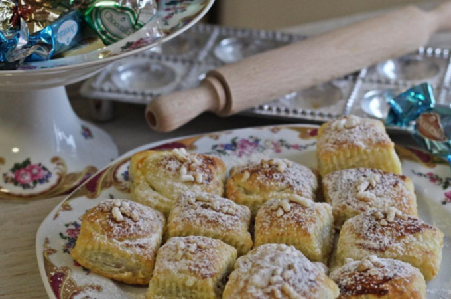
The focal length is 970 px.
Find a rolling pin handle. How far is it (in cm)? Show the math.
Position in the image: (186, 105)
Opposite edges: (146, 119), (225, 90)
Size in the image = √((225 − 146)² + (119 − 90)²) = 84 px
Real size ≈ 6.0 cm
Distance = focal length × real size ÷ size in the image = 970 × 6.0 ÷ 84 = 69.3 cm
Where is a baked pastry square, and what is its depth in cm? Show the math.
Position in the image: (391, 240)
Opposite edges: (339, 232), (442, 248)
Size in the image = √((442 − 339)² + (248 − 232)²) = 104 px
Real size ≈ 6.1 cm
Distance = focal length × real size ÷ size in the image = 970 × 6.1 ÷ 104 = 56.9 cm
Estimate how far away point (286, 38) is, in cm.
87.7
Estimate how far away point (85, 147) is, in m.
0.712
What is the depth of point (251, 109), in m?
0.756
